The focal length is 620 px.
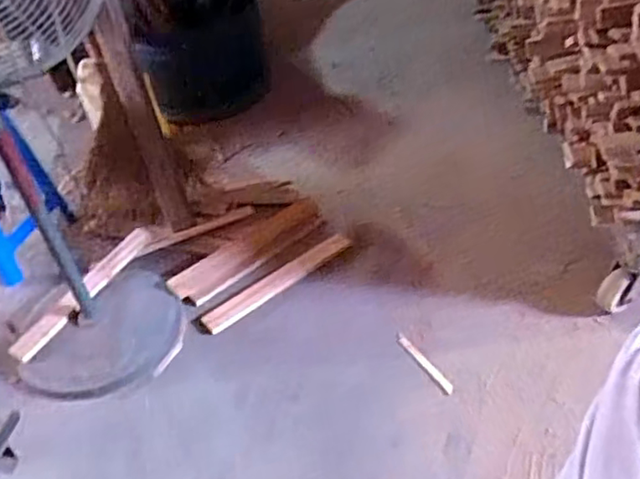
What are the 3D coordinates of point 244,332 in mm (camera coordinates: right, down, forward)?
(-212, 261, 1720)

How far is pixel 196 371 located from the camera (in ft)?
5.377

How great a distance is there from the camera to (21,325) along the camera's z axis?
6.206ft

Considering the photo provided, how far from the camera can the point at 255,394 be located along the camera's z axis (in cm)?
157.8

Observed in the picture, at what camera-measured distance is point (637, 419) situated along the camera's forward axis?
1.232 ft

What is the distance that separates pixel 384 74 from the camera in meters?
2.689

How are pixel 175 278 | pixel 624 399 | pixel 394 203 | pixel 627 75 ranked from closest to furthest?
pixel 624 399 < pixel 627 75 < pixel 175 278 < pixel 394 203

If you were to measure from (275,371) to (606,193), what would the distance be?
97.1 cm

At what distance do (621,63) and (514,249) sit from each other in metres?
0.581

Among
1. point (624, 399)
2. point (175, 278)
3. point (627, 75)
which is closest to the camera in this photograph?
point (624, 399)

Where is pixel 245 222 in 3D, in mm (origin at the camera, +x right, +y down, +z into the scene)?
(-253, -59, 2105)

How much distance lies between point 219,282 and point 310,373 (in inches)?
17.83

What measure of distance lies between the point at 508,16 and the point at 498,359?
47.63 inches

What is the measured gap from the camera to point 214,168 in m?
2.381

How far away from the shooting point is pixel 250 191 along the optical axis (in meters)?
2.244

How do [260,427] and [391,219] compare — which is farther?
[391,219]

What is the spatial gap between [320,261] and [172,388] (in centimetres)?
59.6

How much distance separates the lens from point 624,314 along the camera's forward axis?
5.201 ft

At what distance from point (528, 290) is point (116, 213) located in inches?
55.17

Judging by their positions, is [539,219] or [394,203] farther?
[394,203]

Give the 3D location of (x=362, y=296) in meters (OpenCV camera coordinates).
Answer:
(0.123, 0.164, 1.790)

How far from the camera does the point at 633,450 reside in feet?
1.259

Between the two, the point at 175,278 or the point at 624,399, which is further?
the point at 175,278
